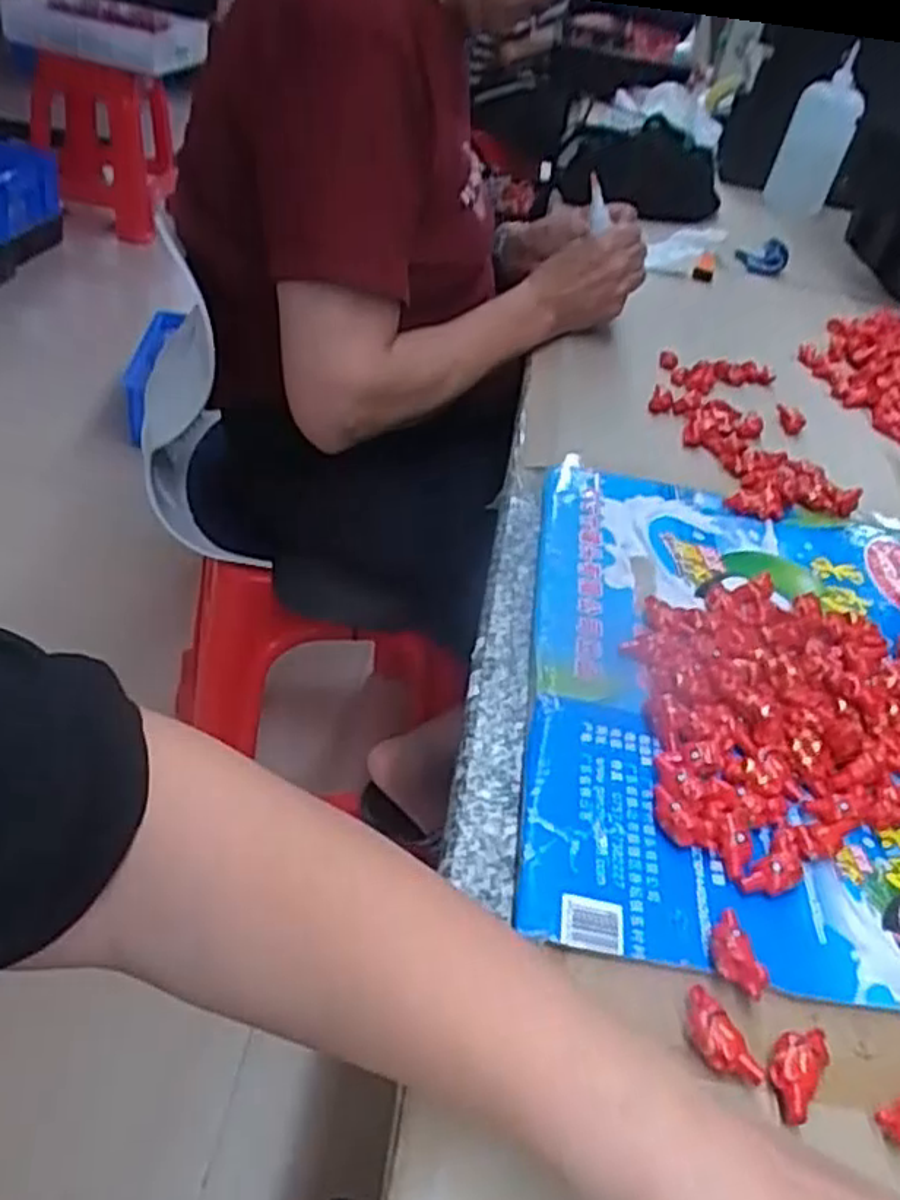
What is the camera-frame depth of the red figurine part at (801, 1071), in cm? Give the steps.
Opposite edges: (820, 1029), (783, 1122)
Physical size across the view ~ 3.8 cm
Apparent size = sqrt((820 - 783)**2 + (1122 - 1029)**2) = 100 px
Focal length ~ 910 px
Depth = focal length * physical size / apparent size = 910 * 3.8 / 100 = 34.6 cm
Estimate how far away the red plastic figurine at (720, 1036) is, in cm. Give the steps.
Opposite edges: (691, 987), (761, 1086)
Physical size across the view ~ 4.6 cm
Apparent size = sqrt((761 - 691)**2 + (1086 - 987)**2) = 121 px
Depth = focal length * physical size / apparent size = 910 * 4.6 / 121 = 34.6 cm
